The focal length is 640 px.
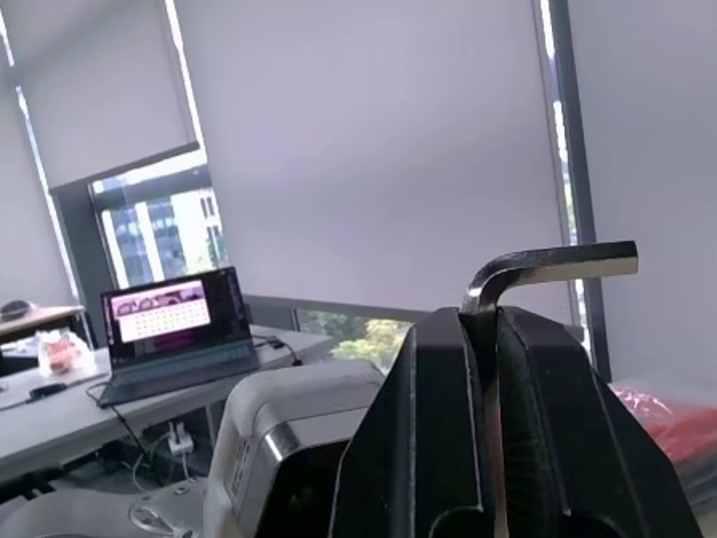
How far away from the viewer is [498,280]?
0.313 feet

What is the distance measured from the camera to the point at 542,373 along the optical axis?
0.072m

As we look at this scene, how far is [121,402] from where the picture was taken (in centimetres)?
112.2

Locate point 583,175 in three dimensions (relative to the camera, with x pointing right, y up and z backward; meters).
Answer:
(0.362, 0.149, -1.005)

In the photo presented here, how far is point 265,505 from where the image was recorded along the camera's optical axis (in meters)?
0.154

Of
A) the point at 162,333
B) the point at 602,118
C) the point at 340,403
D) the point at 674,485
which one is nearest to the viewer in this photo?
the point at 674,485

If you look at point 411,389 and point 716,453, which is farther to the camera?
point 716,453

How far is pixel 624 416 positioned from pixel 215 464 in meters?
0.142

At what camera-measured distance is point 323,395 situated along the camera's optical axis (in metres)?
0.166

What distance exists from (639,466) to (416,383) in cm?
2.5

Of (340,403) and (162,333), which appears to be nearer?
(340,403)

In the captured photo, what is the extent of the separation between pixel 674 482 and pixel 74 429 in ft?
3.610

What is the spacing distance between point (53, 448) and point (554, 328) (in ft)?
3.533

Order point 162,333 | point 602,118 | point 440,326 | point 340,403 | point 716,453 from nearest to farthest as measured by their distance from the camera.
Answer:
point 440,326
point 340,403
point 716,453
point 602,118
point 162,333

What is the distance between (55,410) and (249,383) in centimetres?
113.3

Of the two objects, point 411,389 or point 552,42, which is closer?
point 411,389

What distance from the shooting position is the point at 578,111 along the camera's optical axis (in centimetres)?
98.5

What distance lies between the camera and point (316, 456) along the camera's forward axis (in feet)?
0.499

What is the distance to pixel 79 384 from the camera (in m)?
1.295

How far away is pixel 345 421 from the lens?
0.520 feet

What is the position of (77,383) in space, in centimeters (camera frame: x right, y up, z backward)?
(-56.8, -23.3, -131.0)

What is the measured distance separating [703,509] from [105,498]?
473 mm

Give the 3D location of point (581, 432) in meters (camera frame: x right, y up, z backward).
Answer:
(0.023, -0.017, -0.064)
